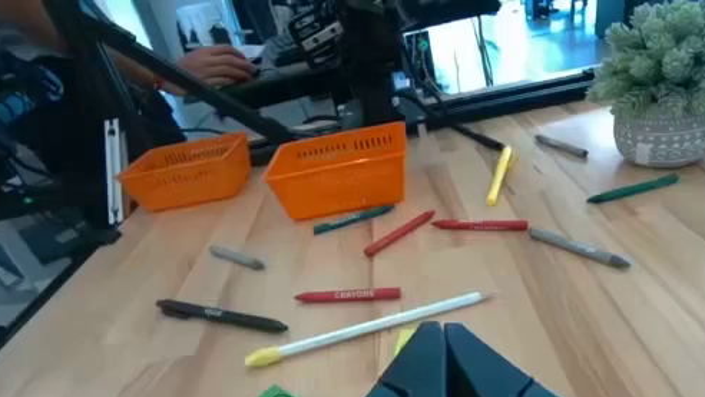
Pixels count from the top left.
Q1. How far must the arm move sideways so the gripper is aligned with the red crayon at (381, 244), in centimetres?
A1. 2.8 to the left

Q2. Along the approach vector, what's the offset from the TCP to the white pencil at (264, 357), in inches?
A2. 7.0

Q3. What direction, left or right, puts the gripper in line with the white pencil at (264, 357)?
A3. left

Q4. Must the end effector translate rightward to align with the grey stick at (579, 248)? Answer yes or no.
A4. Yes.

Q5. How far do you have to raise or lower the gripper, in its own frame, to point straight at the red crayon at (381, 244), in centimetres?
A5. 7.8 down

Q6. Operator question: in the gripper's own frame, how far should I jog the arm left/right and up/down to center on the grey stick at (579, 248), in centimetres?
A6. 12.8 to the right; 6.1 down

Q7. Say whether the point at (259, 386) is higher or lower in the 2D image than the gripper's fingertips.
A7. Lower.

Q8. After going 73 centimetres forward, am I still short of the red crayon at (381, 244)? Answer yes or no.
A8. No.

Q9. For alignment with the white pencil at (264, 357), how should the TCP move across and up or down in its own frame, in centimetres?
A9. 10.4 to the left; 11.7 down

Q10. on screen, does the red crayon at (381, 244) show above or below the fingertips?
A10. Above.

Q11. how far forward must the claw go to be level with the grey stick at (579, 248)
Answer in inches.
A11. 9.6

